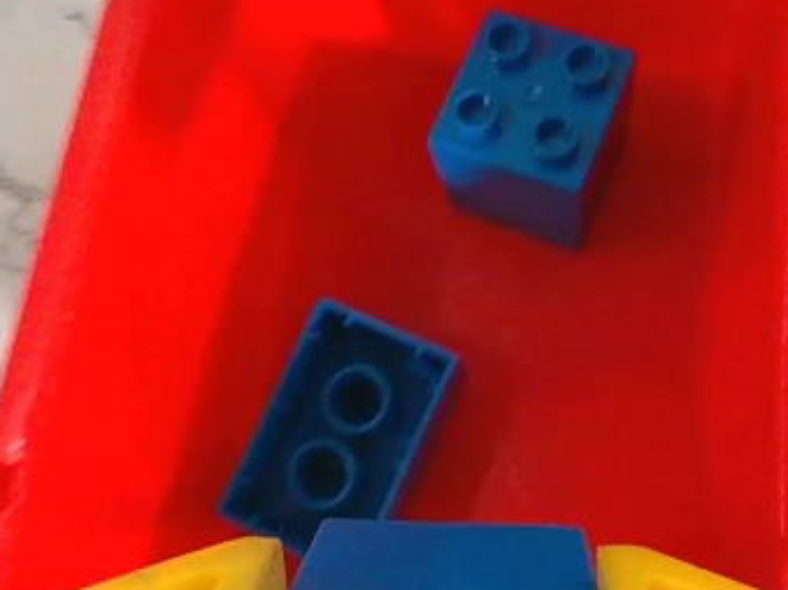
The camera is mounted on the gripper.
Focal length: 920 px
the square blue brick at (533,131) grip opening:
3.2 cm.
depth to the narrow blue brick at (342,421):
18.1 cm.
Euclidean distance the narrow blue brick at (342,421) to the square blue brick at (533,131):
6.8 cm.
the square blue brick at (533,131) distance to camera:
17.3 cm.
